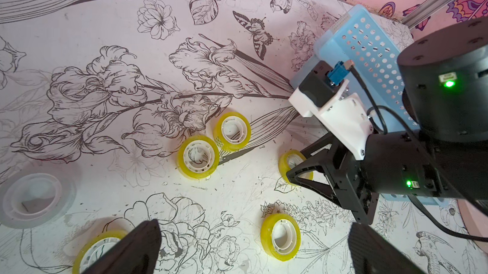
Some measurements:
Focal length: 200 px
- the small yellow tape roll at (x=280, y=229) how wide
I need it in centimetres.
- approx. 5.2 centimetres
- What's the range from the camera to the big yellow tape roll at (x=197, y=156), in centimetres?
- approx. 25.2 centimetres
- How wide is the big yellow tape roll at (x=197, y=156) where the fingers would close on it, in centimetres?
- approx. 4.6 centimetres
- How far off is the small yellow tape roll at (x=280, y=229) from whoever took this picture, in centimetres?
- approx. 26.0 centimetres
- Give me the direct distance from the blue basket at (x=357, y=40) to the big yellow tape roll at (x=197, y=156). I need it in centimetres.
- approx. 35.7 centimetres
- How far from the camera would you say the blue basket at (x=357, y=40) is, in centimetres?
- approx. 39.5 centimetres
